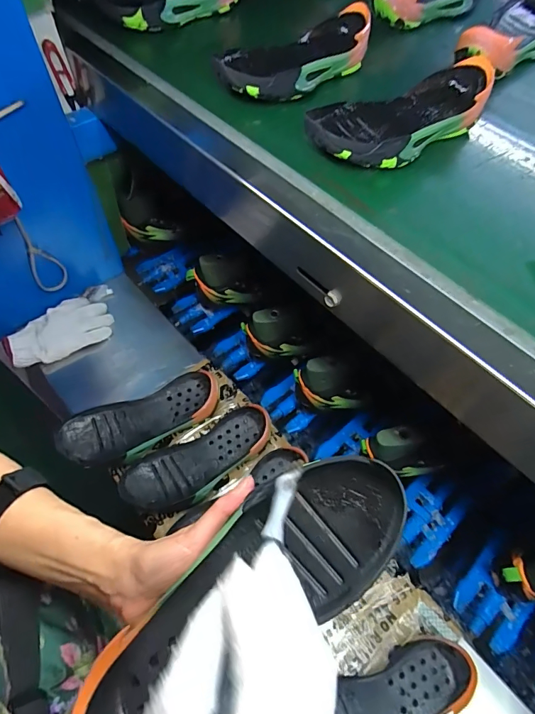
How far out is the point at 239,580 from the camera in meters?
0.207

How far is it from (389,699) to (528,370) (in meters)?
0.438

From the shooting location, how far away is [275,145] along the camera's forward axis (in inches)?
19.17

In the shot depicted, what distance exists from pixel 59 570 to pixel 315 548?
0.635ft

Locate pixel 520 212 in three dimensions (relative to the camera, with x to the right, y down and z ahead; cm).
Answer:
(25.9, -14.8, 42.0)

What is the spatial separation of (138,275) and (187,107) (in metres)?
0.436

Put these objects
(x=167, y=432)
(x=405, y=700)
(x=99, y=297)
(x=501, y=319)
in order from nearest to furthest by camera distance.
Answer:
1. (x=501, y=319)
2. (x=405, y=700)
3. (x=167, y=432)
4. (x=99, y=297)

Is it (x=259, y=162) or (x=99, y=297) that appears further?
(x=99, y=297)

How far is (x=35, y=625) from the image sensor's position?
32.5cm

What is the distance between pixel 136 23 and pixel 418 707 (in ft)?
3.181

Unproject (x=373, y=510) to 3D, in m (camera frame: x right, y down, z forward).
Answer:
(0.071, 0.103, 0.275)

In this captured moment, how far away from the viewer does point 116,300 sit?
83.3 centimetres

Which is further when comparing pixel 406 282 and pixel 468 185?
pixel 468 185

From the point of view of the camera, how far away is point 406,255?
0.385 m

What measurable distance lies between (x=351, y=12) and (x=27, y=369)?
29.57 inches

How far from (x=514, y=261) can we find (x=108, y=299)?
0.703 meters

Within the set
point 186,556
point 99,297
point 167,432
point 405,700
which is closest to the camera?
point 186,556

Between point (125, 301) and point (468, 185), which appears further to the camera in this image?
point (125, 301)

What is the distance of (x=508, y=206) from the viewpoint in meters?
0.425

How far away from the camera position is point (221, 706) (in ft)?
0.585

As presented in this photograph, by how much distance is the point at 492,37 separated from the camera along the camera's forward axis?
0.529 metres

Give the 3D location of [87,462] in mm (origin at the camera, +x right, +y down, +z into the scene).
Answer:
(-269, 157, 614)

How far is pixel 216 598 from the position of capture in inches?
8.33
